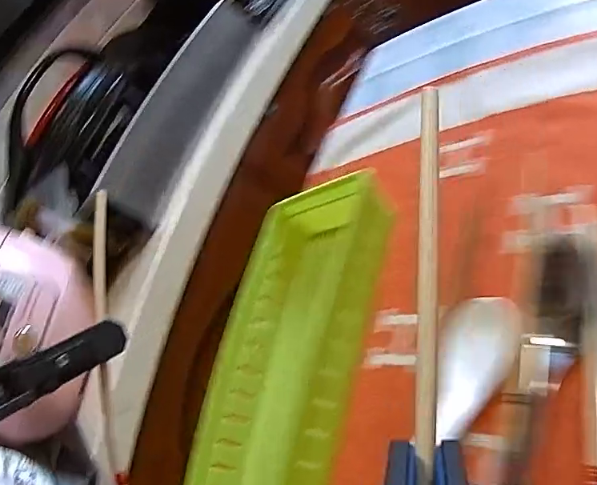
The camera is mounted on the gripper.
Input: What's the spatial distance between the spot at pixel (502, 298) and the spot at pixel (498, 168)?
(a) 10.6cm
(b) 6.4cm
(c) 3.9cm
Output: a
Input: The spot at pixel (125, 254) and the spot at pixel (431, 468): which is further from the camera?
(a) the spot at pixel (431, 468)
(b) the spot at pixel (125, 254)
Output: b
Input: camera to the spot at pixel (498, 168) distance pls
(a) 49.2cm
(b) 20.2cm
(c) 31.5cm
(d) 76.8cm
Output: c
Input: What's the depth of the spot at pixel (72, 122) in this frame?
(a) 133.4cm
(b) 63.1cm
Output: b
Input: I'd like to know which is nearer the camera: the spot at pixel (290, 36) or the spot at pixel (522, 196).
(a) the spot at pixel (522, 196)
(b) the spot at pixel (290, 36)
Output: a
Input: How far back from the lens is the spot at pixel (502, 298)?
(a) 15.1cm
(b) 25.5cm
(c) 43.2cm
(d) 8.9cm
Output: b
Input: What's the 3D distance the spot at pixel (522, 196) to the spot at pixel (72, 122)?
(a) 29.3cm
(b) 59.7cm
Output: b
